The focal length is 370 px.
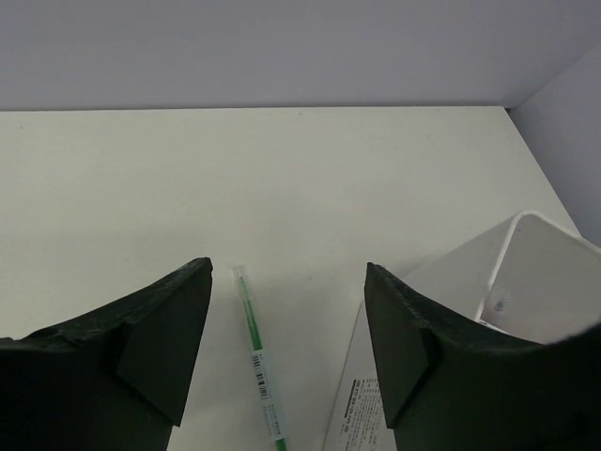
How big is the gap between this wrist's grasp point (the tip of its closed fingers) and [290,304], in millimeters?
94

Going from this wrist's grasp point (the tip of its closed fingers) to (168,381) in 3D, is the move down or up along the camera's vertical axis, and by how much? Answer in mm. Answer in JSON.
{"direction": "down", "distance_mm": 27}

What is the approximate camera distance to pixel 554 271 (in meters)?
0.170

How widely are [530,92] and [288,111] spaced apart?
34.0 centimetres

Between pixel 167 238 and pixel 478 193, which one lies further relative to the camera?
pixel 478 193

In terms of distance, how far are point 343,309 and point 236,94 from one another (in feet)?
0.594

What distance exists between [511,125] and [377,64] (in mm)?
230

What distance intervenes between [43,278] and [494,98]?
0.481m

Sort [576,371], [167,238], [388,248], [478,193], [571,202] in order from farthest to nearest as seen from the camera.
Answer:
[571,202] → [478,193] → [388,248] → [167,238] → [576,371]

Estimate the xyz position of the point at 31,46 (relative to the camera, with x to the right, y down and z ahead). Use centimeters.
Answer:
(-14.5, -9.8, 19.6)

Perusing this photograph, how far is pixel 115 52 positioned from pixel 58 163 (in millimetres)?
74

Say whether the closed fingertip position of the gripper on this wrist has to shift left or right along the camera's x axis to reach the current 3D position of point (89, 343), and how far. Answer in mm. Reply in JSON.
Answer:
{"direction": "left", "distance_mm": 32}

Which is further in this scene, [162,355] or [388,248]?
[388,248]

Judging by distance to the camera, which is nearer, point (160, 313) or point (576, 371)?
point (576, 371)

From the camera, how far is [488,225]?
344mm

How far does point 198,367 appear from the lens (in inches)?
7.95

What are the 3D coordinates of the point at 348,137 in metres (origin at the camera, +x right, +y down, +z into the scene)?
(0.042, -0.080, 0.322)

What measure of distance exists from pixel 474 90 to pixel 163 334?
1.398ft

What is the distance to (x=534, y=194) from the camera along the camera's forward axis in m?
0.397

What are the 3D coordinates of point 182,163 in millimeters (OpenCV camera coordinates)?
(-80, -45, 250)

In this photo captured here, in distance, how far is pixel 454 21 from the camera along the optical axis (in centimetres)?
28.9

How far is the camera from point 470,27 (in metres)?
0.303

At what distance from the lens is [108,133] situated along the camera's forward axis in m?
0.238

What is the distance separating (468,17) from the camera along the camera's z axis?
0.289m

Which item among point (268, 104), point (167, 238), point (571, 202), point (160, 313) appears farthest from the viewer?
point (571, 202)

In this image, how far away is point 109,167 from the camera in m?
0.229

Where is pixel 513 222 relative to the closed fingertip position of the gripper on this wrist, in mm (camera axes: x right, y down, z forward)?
(93, -19, 1)
